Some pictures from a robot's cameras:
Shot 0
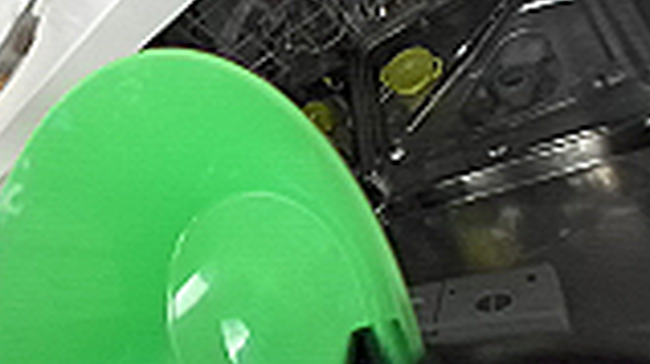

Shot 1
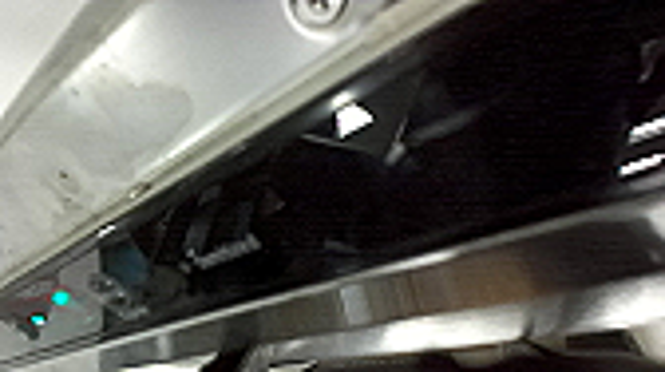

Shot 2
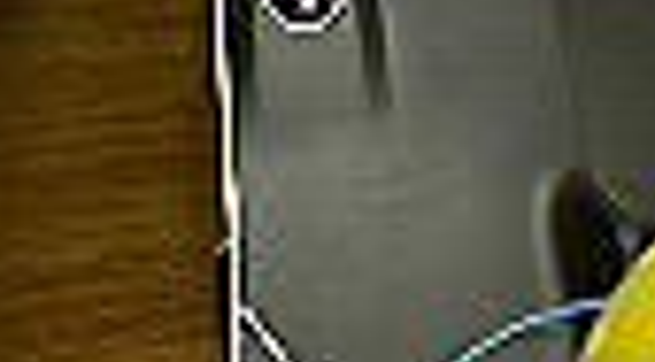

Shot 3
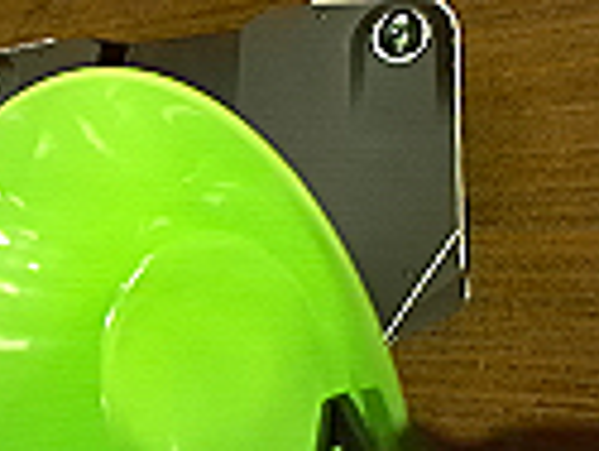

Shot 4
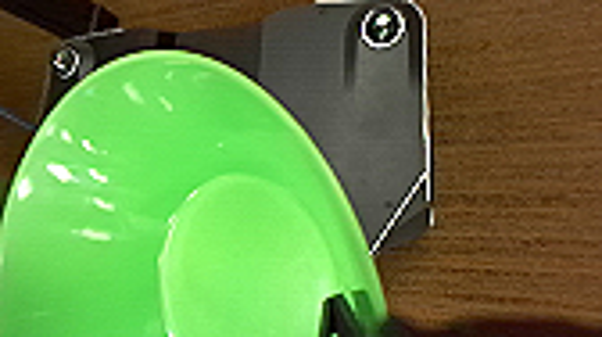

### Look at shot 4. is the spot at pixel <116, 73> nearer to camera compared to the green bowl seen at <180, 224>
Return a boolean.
true

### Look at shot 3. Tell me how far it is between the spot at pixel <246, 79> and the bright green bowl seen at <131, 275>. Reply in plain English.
A string stretched from the spot at pixel <246, 79> to the bright green bowl seen at <131, 275> would measure 352mm.

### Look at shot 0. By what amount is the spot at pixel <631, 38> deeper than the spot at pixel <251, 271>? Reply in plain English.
Behind the spot at pixel <251, 271>, at a greater camera distance, sits the spot at pixel <631, 38>, by 336mm.

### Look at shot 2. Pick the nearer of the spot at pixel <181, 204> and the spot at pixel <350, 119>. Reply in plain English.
Of the spot at pixel <181, 204> and the spot at pixel <350, 119>, the lower depth value goes to the spot at pixel <350, 119>.

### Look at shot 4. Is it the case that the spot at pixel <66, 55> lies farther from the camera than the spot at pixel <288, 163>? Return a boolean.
true

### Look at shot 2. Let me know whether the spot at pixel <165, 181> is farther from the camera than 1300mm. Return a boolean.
false

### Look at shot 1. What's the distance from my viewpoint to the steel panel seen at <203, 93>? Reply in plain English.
The estimated depth of the steel panel seen at <203, 93> from the camera is 108mm.

